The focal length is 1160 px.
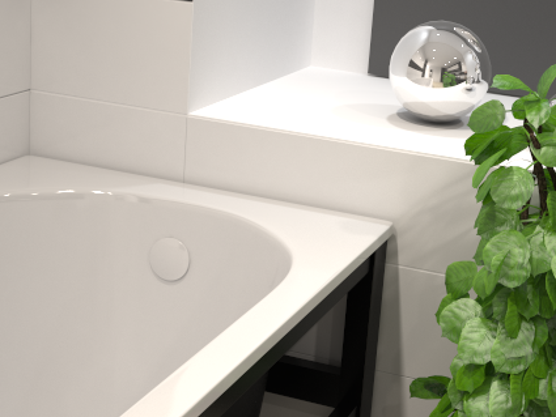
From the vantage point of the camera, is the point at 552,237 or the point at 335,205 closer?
the point at 552,237

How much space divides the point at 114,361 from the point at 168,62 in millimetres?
744

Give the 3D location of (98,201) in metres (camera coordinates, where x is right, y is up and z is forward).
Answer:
(-0.43, 0.02, 2.82)

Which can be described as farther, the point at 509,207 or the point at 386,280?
the point at 386,280

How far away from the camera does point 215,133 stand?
9.39 ft

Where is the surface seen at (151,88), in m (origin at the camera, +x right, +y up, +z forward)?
(-0.31, 0.30, 2.90)

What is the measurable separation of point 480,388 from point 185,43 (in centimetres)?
111

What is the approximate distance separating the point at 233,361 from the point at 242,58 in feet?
4.45

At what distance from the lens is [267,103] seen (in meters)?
3.05

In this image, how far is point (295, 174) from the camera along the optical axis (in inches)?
110

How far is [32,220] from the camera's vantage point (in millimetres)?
2788

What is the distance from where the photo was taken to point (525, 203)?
2.22m

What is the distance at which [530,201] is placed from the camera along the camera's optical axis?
2.60 m

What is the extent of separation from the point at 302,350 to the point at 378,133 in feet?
1.89

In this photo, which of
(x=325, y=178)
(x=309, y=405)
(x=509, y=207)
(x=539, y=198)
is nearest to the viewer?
(x=509, y=207)

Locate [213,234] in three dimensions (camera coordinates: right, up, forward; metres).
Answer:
(-0.15, -0.06, 2.74)

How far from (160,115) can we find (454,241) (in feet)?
2.62

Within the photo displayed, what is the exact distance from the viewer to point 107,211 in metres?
2.82

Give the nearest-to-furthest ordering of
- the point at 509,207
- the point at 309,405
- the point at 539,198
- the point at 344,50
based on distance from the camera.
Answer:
the point at 509,207
the point at 539,198
the point at 309,405
the point at 344,50

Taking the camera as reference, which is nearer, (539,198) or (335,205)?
(539,198)

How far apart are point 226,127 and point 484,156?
0.68 metres

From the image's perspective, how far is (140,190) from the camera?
9.29 ft

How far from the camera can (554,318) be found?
2.37m
